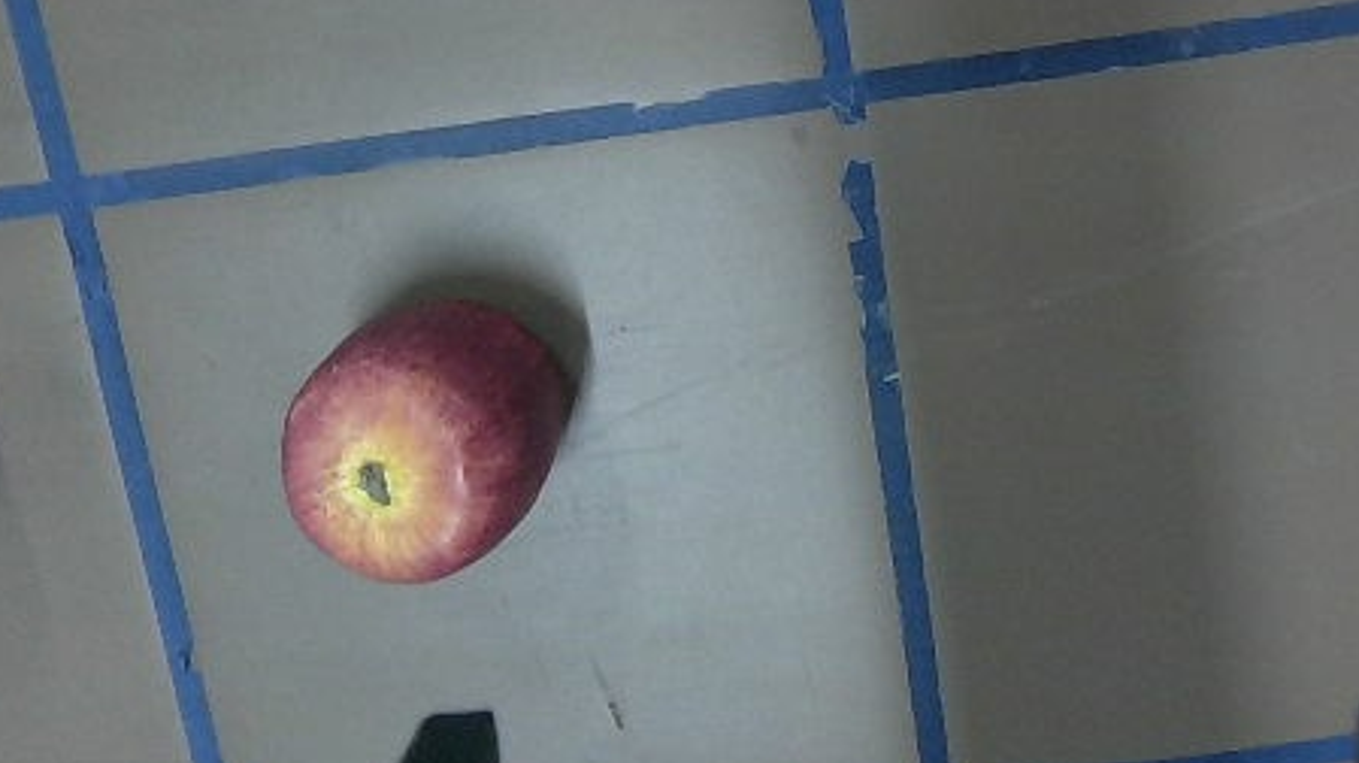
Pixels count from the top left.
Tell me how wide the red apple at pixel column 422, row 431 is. Maybe 8.2 cm.
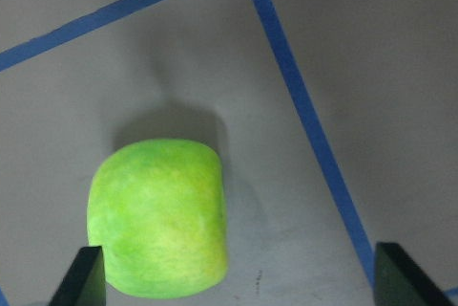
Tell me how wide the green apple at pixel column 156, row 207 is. Maybe 6.8 cm.
